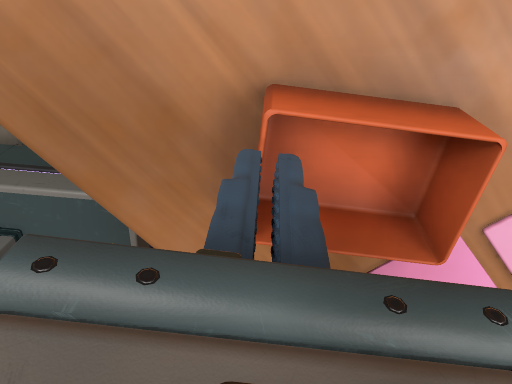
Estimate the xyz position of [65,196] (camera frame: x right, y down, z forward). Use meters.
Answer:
(-0.469, 0.011, 0.864)

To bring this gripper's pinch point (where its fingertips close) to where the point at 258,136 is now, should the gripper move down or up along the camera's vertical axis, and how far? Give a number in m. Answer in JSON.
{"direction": "up", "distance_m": 0.029}

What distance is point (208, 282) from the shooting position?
7.1cm

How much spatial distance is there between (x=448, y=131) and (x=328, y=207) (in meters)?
0.106

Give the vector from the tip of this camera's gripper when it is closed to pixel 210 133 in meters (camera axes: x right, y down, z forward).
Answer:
(-0.037, -0.031, 0.084)

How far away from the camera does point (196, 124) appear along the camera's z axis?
244mm

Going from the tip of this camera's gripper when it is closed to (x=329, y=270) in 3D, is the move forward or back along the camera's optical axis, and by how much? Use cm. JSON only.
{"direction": "back", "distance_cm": 8.6}

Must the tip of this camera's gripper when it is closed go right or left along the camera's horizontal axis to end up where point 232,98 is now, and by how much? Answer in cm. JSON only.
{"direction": "left", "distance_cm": 2.1}

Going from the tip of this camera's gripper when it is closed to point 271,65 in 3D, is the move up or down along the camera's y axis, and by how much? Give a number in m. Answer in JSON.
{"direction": "up", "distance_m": 0.070}

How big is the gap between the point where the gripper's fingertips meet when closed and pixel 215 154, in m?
0.100

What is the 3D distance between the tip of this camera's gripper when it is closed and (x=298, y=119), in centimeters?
8.5

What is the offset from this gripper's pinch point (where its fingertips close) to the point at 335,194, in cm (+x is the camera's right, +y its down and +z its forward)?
(5.5, 1.2, 10.1)

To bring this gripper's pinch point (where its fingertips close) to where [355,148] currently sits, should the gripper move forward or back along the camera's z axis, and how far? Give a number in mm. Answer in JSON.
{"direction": "forward", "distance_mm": 81}

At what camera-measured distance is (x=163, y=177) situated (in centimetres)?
26.7

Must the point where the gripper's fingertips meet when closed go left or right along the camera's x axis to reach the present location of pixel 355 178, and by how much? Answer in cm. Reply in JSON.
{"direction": "right", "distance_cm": 6.7}

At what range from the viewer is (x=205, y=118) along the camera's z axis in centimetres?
24.2

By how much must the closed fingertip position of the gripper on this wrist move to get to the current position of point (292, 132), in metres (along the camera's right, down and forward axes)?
(0.020, -0.031, 0.077)

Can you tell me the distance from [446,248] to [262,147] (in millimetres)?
136

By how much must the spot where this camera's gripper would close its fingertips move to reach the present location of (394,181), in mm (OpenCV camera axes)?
(96, 2, 93)

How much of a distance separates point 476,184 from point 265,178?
5.25 inches
